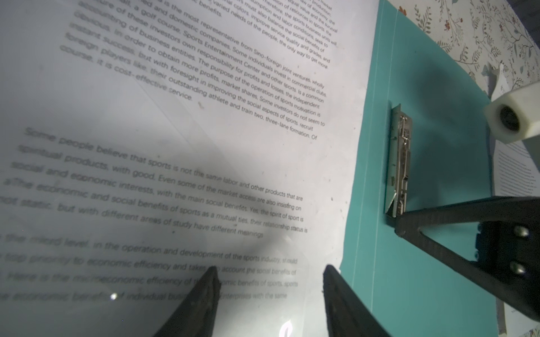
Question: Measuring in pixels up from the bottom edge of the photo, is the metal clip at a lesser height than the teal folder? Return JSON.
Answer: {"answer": "no"}

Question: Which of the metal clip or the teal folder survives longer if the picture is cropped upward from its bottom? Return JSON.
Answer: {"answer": "the metal clip"}

